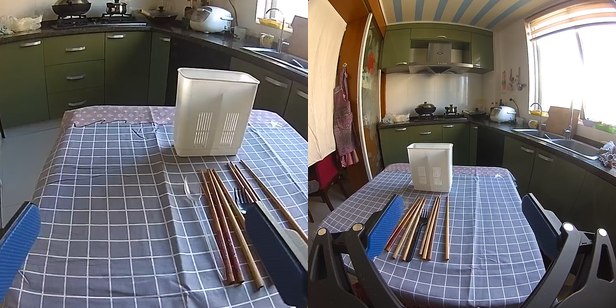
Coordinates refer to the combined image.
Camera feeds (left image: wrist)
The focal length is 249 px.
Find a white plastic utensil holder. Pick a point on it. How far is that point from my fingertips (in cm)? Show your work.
Where the fingertips would meet: at (141, 200), depth ~ 13.1 cm
White plastic utensil holder: at (216, 111), depth ~ 42.1 cm
Forward = object depth - fingertip depth = 42.1 - 13.1 = 29.0 cm
Right of the fingertips ~ 13.0 cm
Down from the fingertips ~ -7.8 cm
Straight-line distance = sqrt(forward**2 + right**2 + down**2) = sqrt(29.0**2 + 13.0**2 + (-7.8)**2) = 32.7 cm
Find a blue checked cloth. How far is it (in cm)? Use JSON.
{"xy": [112, 234], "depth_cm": 30.9}
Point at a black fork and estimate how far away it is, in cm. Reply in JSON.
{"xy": [241, 198], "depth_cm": 37.0}
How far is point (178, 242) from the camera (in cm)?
30.1
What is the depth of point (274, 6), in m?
1.504
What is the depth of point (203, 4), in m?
1.904
